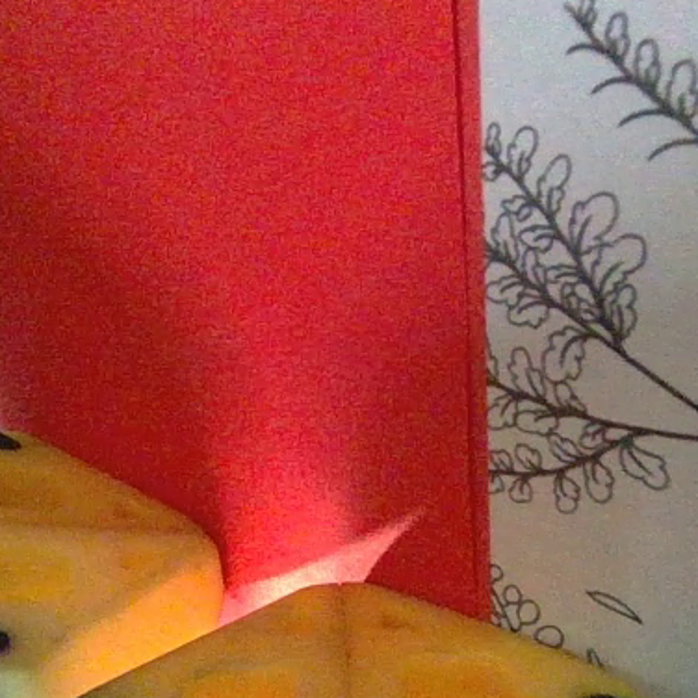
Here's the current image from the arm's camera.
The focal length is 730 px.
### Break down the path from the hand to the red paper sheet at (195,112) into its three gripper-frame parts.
Left by 1.8 centimetres / up by 6.1 centimetres / forward by 1.7 centimetres

